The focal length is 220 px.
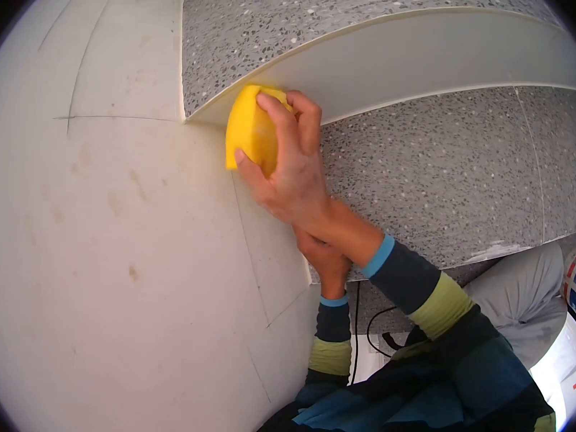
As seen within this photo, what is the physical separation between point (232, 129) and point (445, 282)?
0.297m

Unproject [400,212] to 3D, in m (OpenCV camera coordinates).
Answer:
(0.173, -0.007, 0.311)

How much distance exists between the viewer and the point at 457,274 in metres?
0.440

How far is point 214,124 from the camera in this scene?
25.0 cm

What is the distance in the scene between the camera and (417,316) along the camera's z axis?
22.2 centimetres

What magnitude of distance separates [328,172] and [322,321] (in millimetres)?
260

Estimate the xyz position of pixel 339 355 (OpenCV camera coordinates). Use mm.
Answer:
(91, 246, 328)

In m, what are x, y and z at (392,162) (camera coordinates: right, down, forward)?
(0.158, -0.083, 0.303)

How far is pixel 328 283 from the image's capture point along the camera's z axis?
33.5 centimetres

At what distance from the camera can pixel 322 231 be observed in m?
0.236

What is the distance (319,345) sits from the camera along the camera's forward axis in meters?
0.342

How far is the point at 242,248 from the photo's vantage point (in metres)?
0.276

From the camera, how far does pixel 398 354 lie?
35.9cm

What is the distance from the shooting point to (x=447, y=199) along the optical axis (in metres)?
0.269

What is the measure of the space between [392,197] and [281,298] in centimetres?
23.2
